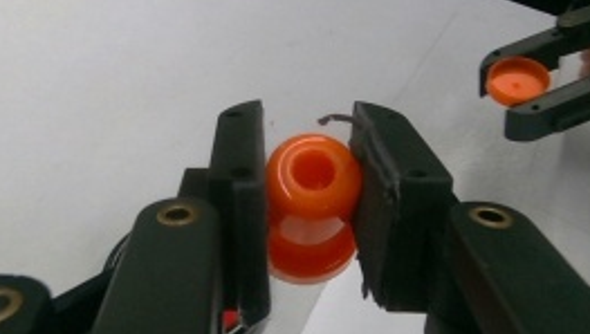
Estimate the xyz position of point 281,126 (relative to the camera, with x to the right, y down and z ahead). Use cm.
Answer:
(-0.8, -2.4, 29.0)

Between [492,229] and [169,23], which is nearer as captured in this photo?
[492,229]

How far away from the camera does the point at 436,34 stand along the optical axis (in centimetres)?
39.3

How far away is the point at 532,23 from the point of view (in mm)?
432

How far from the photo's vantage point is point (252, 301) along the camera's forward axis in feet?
0.264

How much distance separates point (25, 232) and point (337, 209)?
0.176 metres

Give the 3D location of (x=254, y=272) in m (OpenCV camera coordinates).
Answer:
(-0.007, 0.017, 0.079)

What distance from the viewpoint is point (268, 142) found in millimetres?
280

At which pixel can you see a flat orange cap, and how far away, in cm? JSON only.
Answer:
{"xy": [517, 81], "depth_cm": 23.5}

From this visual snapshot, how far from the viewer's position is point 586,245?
0.266 metres

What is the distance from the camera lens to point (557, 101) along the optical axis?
0.717ft

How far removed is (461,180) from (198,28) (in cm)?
20.5

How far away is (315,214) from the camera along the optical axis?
96mm

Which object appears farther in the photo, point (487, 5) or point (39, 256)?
point (487, 5)

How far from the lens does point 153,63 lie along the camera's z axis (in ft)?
1.019

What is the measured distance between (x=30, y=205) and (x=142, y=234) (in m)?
0.188

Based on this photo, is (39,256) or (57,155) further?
(57,155)

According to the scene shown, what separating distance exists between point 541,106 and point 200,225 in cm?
19.7
